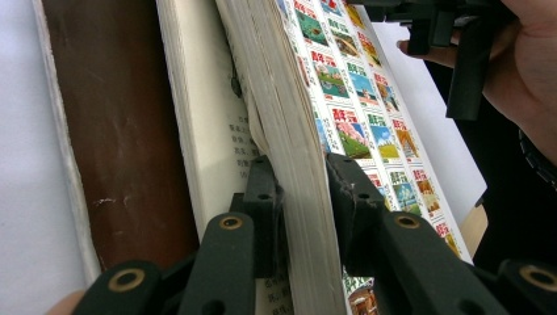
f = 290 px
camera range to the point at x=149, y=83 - 12.3 centimeters
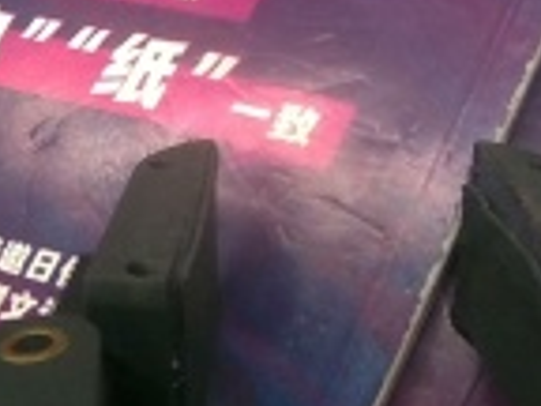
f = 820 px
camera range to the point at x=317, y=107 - 11.4 centimeters
